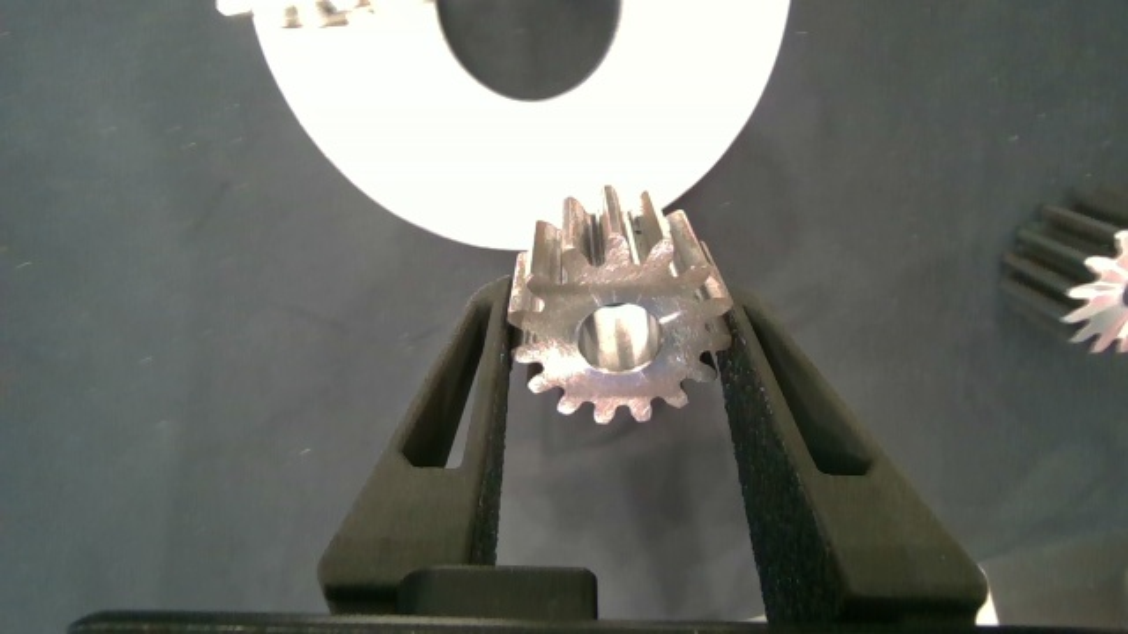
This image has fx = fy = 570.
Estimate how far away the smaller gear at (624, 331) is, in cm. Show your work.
Physical size ~ 4.2 cm
Edges: (564, 209), (657, 397)
Size in pixels = sqrt((657 - 564)**2 + (397 - 209)**2) = 210 px
Distance from the camera = focal length * physical size / size in pixels = 570 * 4.2 / 210 = 11.4 cm
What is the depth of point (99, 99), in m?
0.154
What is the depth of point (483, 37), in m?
0.154
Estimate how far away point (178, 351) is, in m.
0.192
